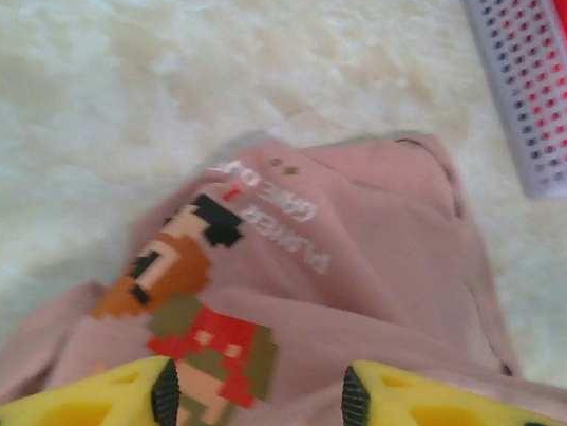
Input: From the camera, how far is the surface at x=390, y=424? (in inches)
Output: I'd say 2.7 in.
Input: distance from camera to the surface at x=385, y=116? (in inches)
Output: Roughly 16.0 in.
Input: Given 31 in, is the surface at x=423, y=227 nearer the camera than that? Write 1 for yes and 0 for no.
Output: 1
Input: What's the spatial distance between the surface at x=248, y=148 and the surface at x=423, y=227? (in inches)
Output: About 6.2 in, straight-line.
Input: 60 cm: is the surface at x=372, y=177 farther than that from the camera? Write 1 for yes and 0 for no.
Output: 0
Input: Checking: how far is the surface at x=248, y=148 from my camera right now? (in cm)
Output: The surface at x=248, y=148 sits about 30.8 cm away.
